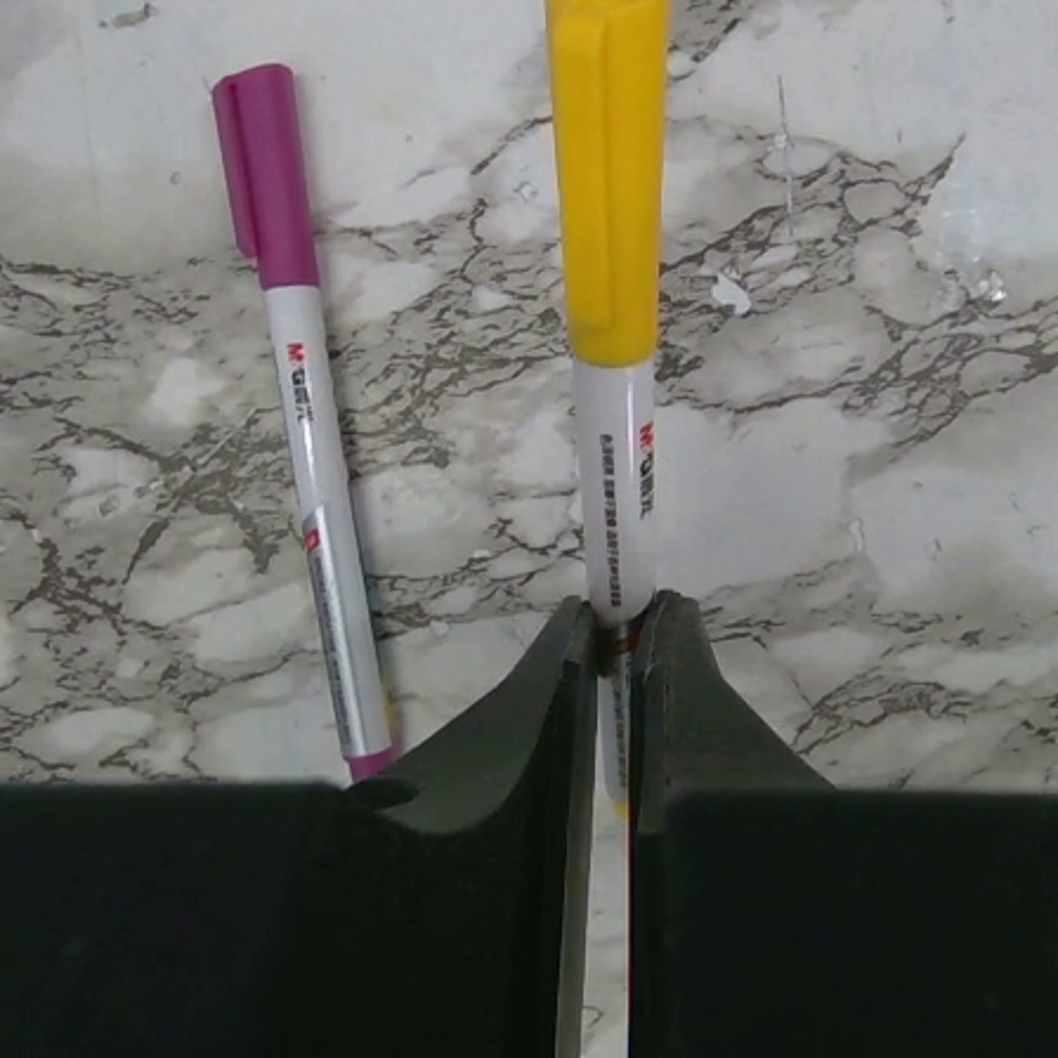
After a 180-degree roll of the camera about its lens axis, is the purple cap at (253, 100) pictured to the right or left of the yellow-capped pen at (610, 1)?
right
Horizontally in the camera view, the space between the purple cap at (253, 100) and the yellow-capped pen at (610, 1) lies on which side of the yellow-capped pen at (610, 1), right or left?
left
